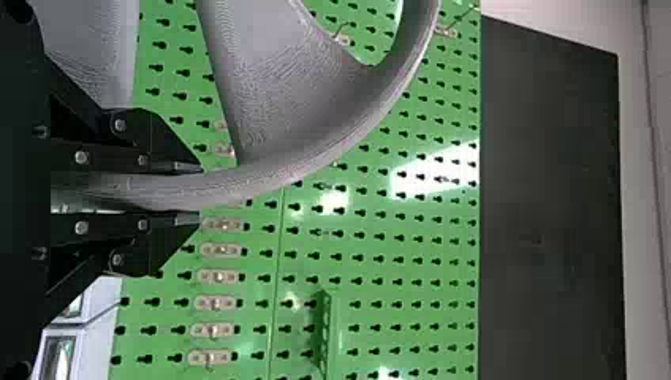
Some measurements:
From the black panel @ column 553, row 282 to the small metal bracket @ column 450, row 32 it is 75.1 cm.
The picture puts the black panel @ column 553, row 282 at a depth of 96.9 cm.
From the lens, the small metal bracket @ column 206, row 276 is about 63.6 cm away.
